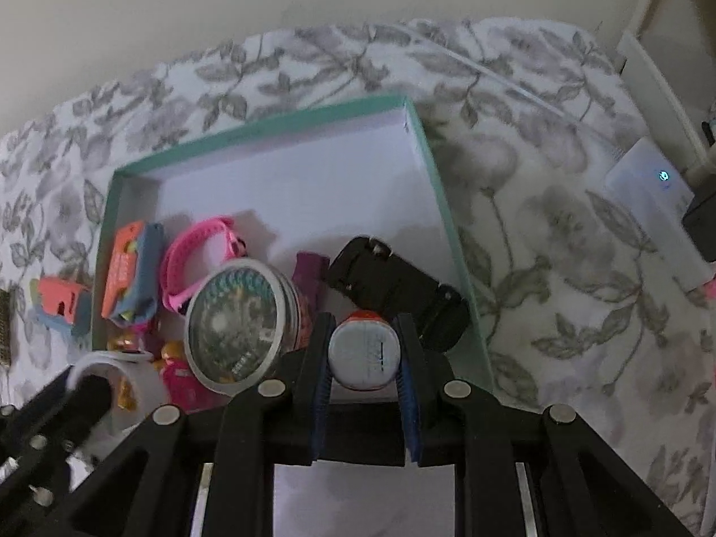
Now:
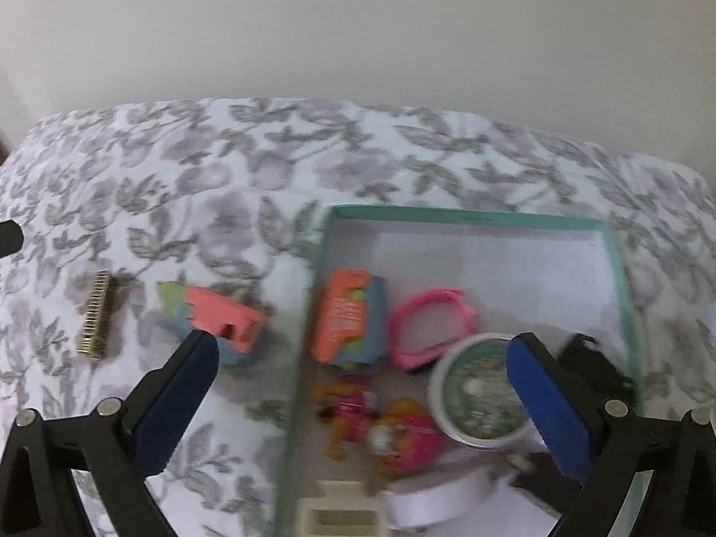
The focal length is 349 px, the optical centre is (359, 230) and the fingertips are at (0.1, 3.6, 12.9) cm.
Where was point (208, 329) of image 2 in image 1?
[50, 311]
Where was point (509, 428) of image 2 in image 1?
[249, 368]
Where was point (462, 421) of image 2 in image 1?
[207, 361]
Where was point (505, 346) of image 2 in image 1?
[243, 271]
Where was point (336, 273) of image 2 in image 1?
[120, 230]
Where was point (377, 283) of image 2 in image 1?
[152, 231]
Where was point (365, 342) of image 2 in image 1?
[131, 291]
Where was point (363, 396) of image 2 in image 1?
[139, 345]
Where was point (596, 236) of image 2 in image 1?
[401, 116]
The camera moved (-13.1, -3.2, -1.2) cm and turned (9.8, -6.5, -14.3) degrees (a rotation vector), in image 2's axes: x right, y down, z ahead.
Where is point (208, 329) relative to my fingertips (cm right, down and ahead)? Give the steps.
Match in image 1: (50, 311)
Lens distortion: too large to triangulate
Depth by eye ≈ 22.3 cm
Right of the camera ≈ -10.7 cm
Down from the camera ≈ 7.0 cm
From the fingertips = (right, down, depth) - fingertips = (-10.7, 7.0, 22.3) - (0.1, 3.6, 12.9) = (-10.8, 3.4, 9.4) cm
Between the fingers? no
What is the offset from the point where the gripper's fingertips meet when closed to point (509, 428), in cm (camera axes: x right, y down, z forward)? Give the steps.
Match in image 1: (249, 368)
Lens distortion: too large to triangulate
Depth by eye ≈ 15.3 cm
Right of the camera ≈ 8.0 cm
Down from the camera ≈ 10.6 cm
From the fingertips = (right, down, depth) - fingertips = (8.0, 10.6, 15.3) - (0.1, 3.6, 12.9) = (7.9, 7.0, 2.4) cm
Between the fingers? no
